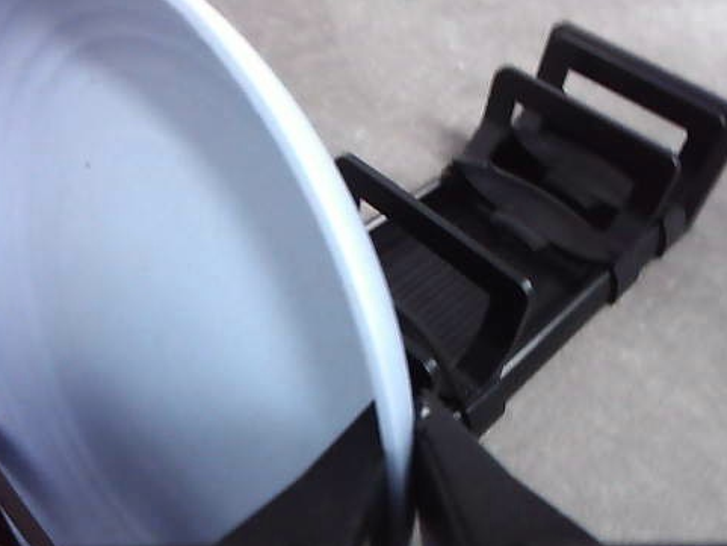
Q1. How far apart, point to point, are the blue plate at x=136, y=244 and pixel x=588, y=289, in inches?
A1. 8.7in

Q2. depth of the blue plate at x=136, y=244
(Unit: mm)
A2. 175mm

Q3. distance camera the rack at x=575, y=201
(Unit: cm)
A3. 35.8cm

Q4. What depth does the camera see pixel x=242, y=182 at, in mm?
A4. 147mm

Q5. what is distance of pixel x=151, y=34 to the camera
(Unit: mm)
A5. 145mm

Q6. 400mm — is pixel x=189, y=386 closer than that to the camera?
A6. Yes

